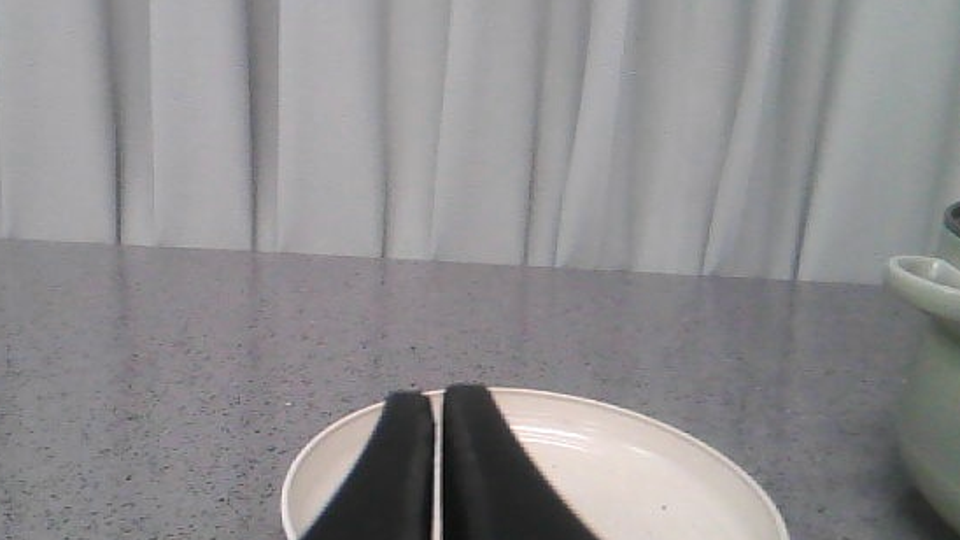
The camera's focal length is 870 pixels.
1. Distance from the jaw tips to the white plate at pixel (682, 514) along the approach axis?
approx. 0.200 meters
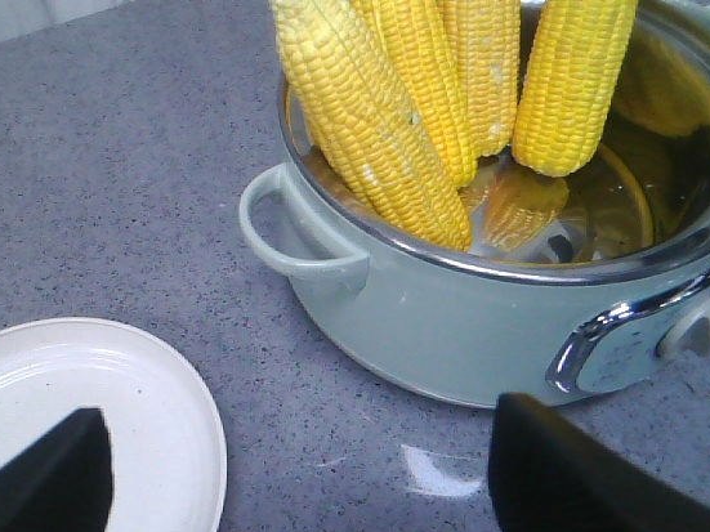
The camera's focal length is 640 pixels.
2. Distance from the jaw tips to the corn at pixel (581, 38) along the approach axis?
approx. 0.263 meters
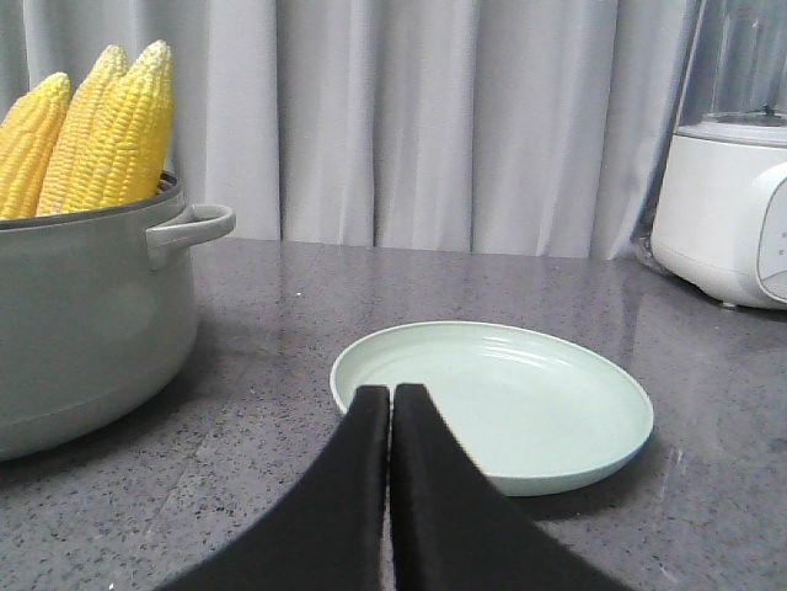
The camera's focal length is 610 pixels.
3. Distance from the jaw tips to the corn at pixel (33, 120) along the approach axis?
approx. 0.344 meters
